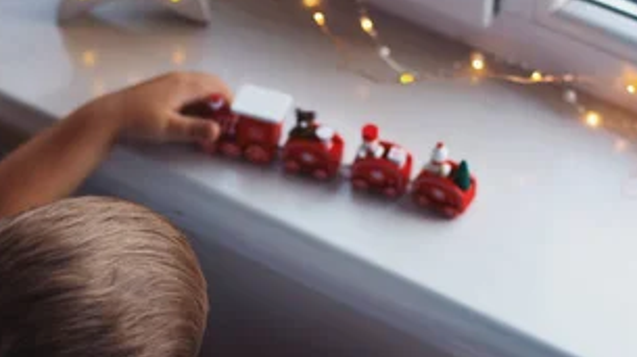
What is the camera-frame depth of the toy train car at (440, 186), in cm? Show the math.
Edge pixels: (465, 160), (430, 214)
True span parallel to the image plane ≈ 5.1 cm
Span in pixels = sqrt((465 - 430)^2 + (214 - 160)^2) = 64 px
Focal length ≈ 1380 px
Depth = focal length * true span / span in pixels = 1380 * 5.1 / 64 = 110.0 cm
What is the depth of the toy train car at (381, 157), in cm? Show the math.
Edge pixels: (377, 126), (358, 191)
True span parallel to the image plane ≈ 5.4 cm
Span in pixels = sqrt((377 - 358)^2 + (191 - 126)^2) = 68 px
Depth = focal length * true span / span in pixels = 1380 * 5.4 / 68 = 109.6 cm
